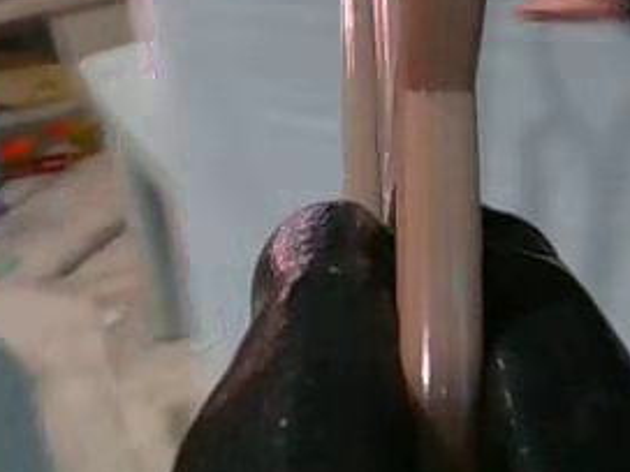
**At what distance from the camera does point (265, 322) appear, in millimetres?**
About 72 millimetres.

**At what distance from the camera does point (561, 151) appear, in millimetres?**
About 297 millimetres.

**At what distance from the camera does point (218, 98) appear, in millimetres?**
About 378 millimetres.

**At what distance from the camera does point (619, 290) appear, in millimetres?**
About 233 millimetres.

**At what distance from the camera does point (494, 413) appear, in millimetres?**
About 64 millimetres.

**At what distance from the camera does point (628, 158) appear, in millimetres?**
About 289 millimetres.

